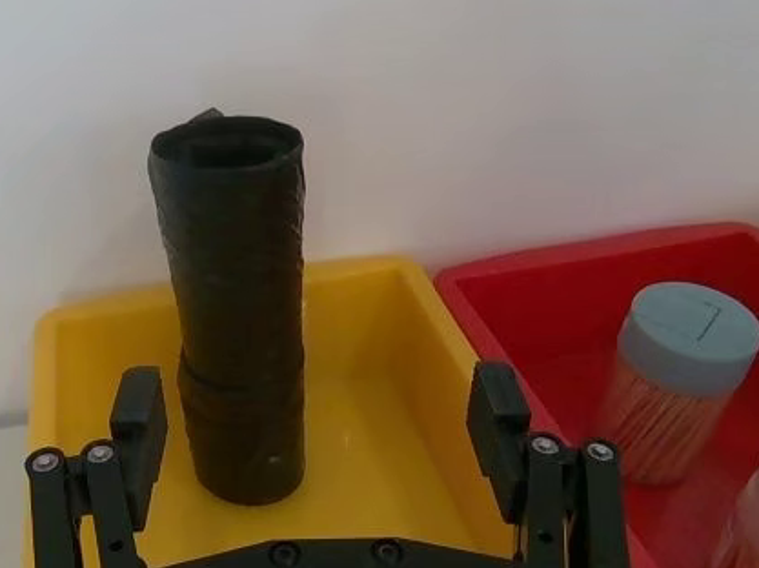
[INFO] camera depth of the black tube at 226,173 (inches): 9
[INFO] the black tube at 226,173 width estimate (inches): 2
